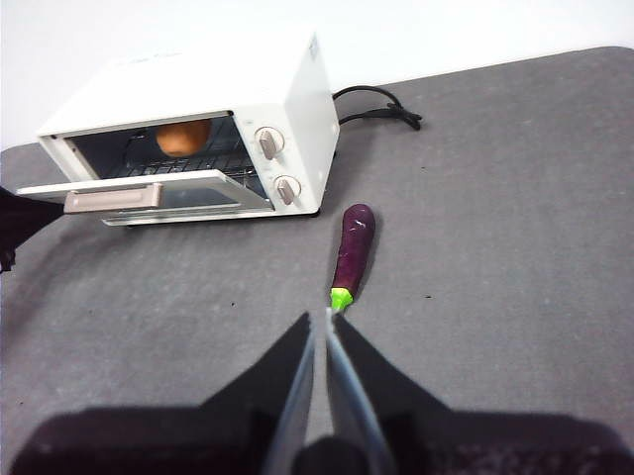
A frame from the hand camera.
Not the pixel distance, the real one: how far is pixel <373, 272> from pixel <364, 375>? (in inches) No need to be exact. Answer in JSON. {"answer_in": 19}
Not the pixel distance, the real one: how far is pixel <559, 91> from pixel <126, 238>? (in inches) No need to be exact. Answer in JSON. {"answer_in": 29}
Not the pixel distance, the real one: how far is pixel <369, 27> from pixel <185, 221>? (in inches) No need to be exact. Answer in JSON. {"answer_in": 19}
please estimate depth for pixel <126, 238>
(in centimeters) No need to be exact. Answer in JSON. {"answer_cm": 72}
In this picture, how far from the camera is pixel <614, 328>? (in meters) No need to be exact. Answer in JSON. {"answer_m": 0.44}
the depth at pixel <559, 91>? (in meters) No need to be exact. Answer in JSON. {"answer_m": 0.73}
